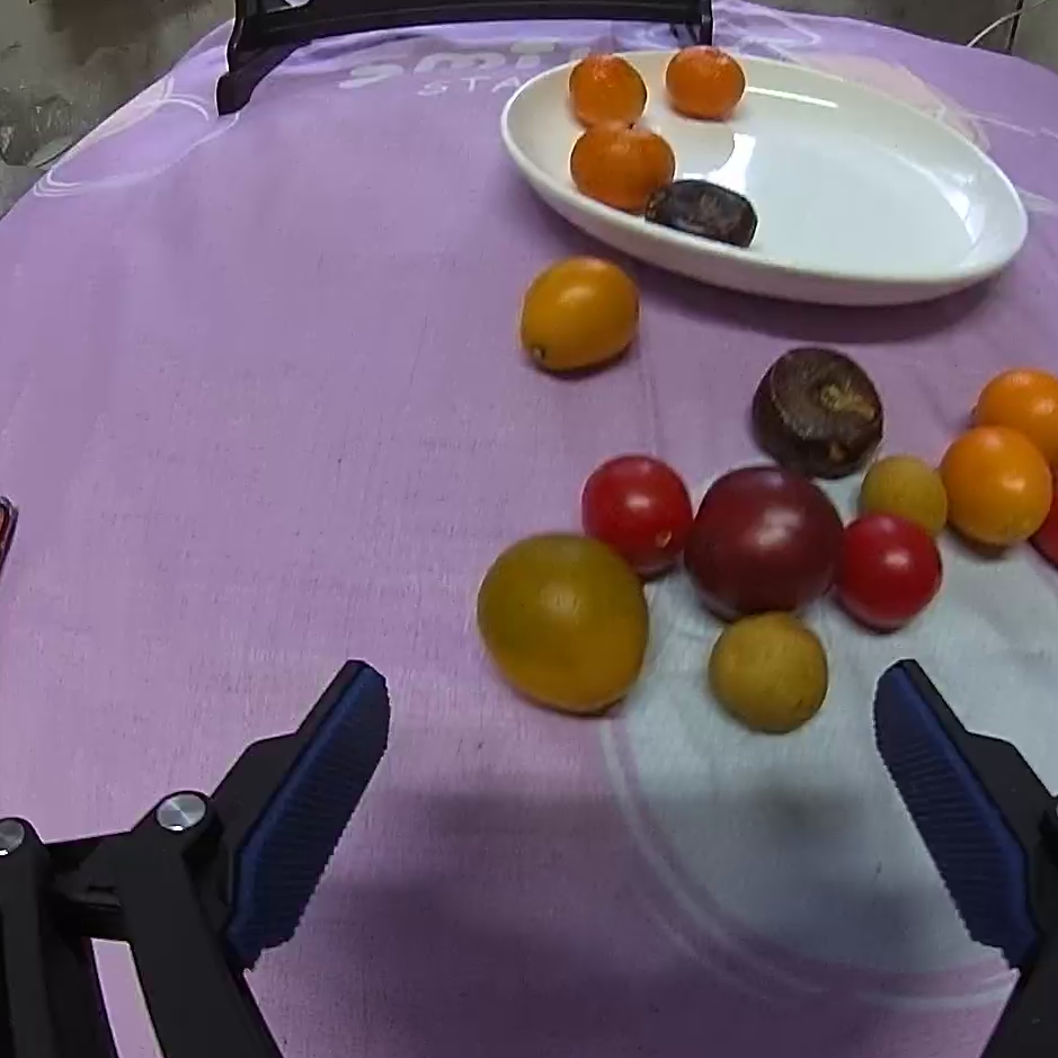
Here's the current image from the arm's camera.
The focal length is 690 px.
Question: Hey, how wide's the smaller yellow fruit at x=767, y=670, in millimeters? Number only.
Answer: 28

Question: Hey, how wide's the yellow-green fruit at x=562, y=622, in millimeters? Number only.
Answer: 38

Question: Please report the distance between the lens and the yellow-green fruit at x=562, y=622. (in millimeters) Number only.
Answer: 143

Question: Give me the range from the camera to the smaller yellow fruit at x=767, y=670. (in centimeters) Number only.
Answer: 14.8

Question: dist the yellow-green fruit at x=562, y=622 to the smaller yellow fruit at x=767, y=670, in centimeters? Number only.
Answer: 4.7

